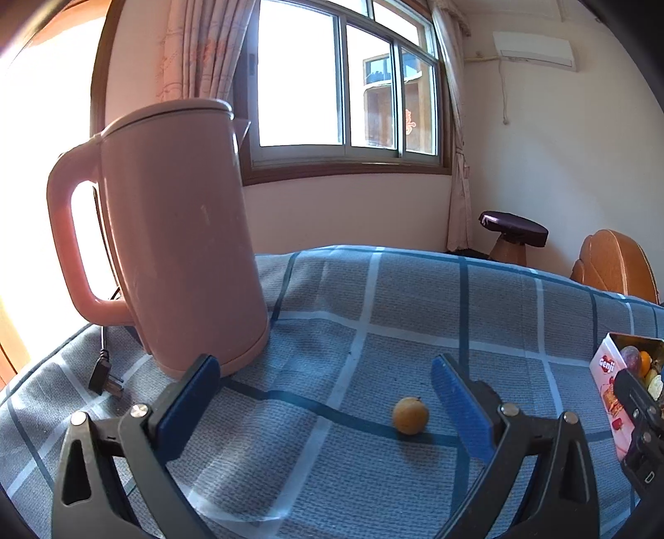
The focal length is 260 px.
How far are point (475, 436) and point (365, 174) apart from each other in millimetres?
1393

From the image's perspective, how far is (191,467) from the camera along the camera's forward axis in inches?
4.81

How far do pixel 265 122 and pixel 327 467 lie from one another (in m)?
1.174

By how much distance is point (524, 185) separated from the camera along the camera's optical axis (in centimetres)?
162.4

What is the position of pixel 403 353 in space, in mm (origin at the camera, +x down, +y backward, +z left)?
(66, -225, -74)

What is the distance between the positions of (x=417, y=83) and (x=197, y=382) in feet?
7.388

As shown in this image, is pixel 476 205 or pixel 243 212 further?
pixel 476 205

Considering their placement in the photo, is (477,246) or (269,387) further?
(477,246)

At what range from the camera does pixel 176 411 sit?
0.067 m

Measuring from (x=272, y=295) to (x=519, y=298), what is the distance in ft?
0.970

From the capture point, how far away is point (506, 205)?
1.832 m

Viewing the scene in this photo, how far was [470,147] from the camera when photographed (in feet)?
6.134

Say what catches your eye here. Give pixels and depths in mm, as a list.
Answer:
- small orange fruit [410, 416]: 147 mm
- tall pink kettle [179, 249]: 160 mm

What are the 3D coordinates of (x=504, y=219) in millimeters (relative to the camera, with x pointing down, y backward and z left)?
(-487, -1517, -1357)

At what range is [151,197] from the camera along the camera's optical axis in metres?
0.137

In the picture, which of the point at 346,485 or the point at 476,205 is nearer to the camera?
the point at 346,485

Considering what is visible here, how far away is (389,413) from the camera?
0.171m

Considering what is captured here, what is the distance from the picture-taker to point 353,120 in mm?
1226
